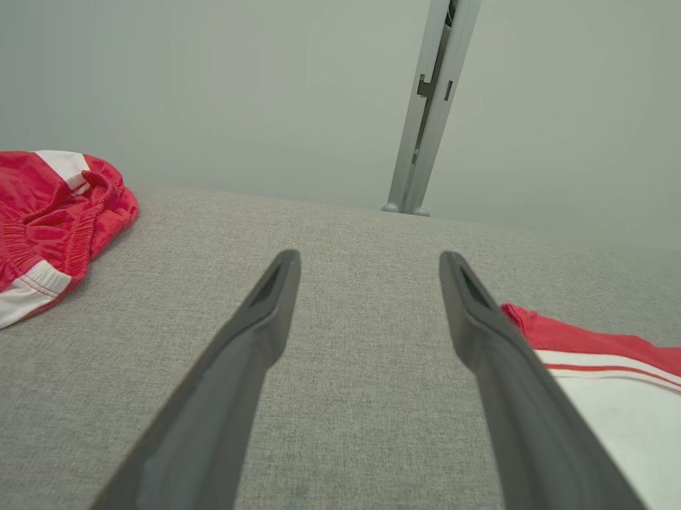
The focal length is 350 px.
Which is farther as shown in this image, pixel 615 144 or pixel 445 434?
pixel 615 144

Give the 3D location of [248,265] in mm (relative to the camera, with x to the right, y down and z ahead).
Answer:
(-75, 9, 288)

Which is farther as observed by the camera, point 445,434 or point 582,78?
point 582,78

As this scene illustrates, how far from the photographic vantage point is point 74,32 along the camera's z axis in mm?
554

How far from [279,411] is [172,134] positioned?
62.5 cm

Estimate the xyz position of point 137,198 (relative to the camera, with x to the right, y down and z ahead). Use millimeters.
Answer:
(-217, -61, 375)

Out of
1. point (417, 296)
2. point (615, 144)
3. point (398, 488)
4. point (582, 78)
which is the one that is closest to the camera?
point (398, 488)

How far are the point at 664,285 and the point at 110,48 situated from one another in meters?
0.86

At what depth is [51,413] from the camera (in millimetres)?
177

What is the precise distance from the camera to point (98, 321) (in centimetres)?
22.6

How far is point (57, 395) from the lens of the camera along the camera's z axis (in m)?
0.18

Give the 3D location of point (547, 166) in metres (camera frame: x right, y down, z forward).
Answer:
(0.434, -0.187, 0.696)

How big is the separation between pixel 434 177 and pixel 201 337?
1.982 ft

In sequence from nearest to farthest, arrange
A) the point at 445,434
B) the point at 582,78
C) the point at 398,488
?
the point at 398,488
the point at 445,434
the point at 582,78

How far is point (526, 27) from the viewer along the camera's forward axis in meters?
0.56

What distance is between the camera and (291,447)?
0.583 feet

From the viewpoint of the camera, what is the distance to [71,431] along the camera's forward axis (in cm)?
17.2

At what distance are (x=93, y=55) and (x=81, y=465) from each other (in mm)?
670

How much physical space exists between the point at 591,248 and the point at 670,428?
276 mm

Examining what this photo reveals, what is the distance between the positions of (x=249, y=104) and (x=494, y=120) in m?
0.46

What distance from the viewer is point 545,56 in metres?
0.58

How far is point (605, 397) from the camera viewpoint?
0.21m

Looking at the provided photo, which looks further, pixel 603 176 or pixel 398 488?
pixel 603 176
